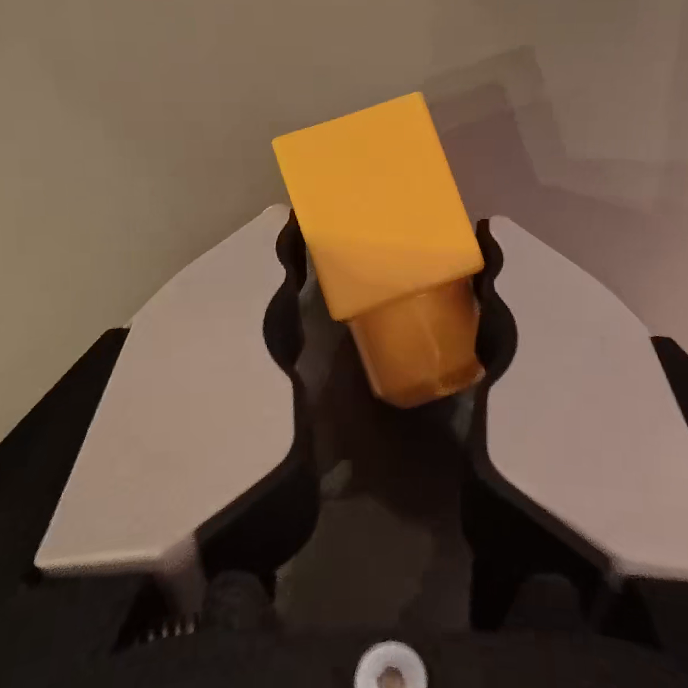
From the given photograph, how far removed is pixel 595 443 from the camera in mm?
76

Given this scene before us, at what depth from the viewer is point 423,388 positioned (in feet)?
0.39

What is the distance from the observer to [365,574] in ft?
0.48

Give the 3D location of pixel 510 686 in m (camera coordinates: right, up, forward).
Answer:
(0.014, -0.028, 0.054)

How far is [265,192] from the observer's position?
159 mm

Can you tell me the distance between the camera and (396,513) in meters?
0.15

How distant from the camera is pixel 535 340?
0.299 ft

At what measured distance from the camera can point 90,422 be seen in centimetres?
8.3

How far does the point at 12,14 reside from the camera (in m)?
0.17

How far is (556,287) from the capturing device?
3.96 inches
